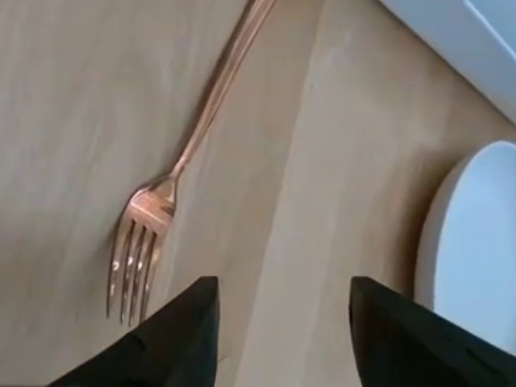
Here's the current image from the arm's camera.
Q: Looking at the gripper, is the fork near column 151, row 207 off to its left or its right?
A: left
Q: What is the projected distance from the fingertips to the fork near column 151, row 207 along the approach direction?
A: around 7.8 cm
